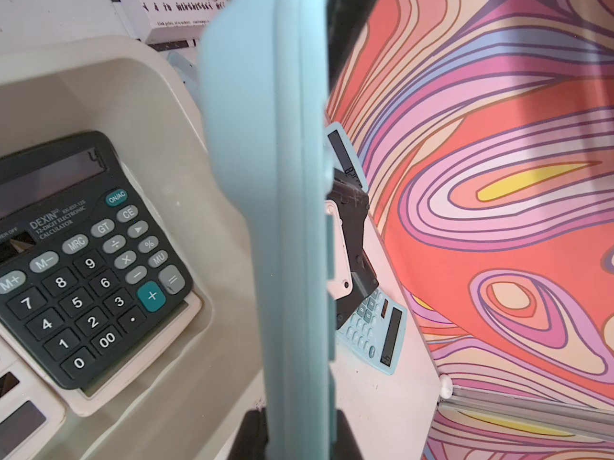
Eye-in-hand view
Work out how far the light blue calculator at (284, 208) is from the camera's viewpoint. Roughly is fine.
2 inches

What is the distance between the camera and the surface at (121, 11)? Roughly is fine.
13 inches

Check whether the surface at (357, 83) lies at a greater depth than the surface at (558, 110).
yes

